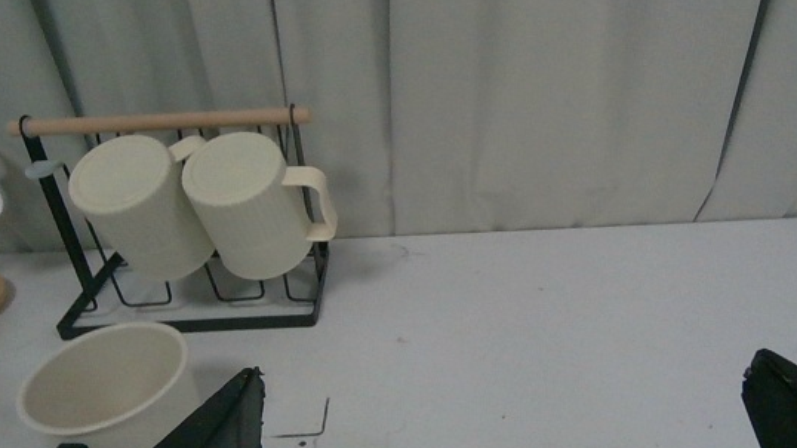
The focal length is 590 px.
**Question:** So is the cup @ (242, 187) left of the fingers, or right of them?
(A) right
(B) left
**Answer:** B

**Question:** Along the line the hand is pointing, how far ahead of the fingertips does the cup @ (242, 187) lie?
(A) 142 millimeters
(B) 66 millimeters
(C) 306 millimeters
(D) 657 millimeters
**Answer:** C

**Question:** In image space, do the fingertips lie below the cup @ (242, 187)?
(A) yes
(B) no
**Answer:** A

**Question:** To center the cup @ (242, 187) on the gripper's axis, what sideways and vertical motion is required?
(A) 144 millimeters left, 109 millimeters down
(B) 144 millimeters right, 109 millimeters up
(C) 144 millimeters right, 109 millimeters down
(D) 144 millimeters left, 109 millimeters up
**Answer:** A

